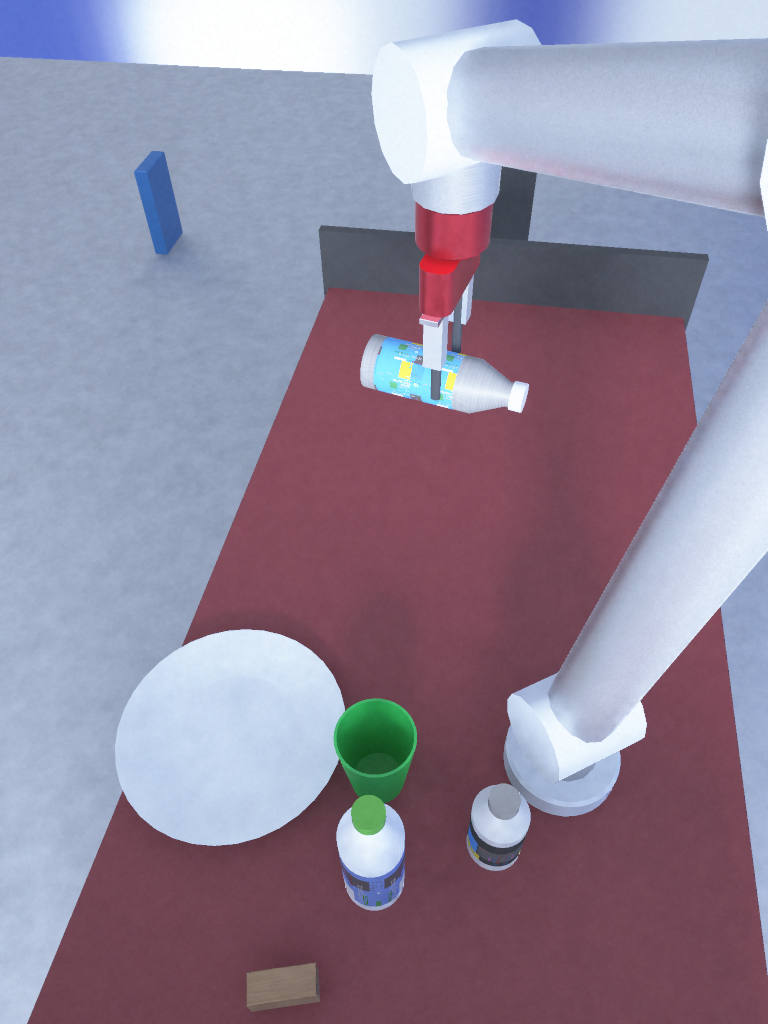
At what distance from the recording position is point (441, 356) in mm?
717

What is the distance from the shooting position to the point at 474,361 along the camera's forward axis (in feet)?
2.53

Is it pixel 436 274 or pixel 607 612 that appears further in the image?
pixel 436 274

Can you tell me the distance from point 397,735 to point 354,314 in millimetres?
881

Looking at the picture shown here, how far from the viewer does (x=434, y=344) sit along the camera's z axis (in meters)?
0.71

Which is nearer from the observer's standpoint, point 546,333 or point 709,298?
point 546,333

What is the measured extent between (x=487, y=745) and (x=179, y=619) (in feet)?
4.13

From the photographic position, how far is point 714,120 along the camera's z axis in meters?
0.34

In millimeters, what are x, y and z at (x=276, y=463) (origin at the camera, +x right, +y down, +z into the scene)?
(-168, -76, 1196)

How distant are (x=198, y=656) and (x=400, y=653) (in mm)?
253

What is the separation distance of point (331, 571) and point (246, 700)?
217 mm

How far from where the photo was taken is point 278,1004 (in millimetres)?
706

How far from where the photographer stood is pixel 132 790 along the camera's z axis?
0.84 m

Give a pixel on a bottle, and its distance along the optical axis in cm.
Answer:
(457, 377), 76.7 cm

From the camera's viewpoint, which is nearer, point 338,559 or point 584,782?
point 584,782

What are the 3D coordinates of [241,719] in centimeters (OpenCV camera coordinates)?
(-16.9, 24.7, 90.8)

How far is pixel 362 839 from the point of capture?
0.66 m

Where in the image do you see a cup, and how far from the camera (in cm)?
(376, 747), 87.0 cm

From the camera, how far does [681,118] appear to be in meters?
0.36
